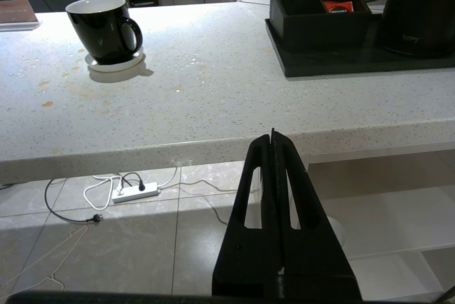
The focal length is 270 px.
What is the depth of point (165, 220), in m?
1.26
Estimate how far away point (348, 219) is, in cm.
66.5
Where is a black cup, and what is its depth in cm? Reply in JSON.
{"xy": [100, 29], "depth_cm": 42.0}
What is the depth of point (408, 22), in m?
0.45
